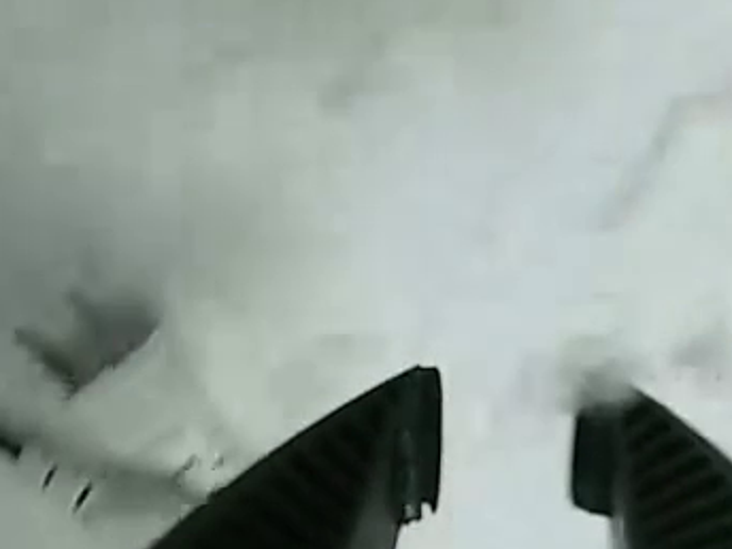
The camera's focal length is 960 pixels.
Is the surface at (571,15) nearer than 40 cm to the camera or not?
Yes.
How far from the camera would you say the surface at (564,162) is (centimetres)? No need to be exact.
17 cm.
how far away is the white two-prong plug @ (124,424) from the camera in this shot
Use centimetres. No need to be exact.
19 cm.
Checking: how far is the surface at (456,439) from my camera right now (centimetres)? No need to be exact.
19 cm.
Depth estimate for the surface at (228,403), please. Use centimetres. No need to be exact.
19 cm.
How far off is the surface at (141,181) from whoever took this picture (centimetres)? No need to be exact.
18 cm.
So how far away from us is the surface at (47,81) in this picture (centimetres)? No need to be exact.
18 cm.
